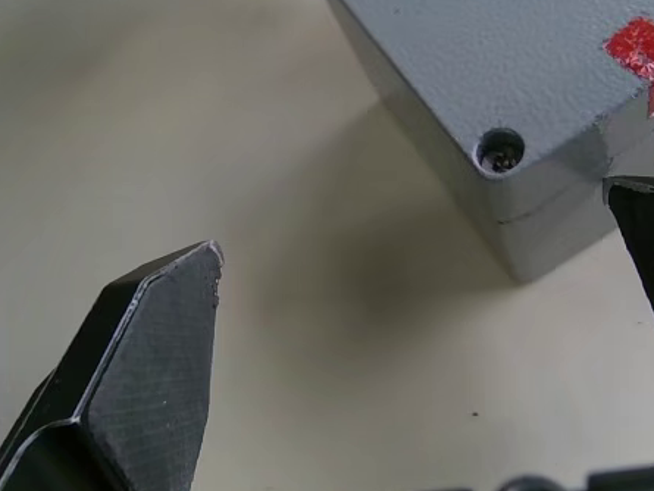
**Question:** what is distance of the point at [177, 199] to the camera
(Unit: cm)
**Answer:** Roughly 16.1 cm from the viewpoint.

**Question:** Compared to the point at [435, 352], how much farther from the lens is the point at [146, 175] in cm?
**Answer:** By about 4.3 cm.

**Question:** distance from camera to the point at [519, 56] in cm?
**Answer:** It's roughly 8.4 cm from the lens.

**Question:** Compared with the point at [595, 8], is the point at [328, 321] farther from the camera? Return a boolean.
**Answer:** true

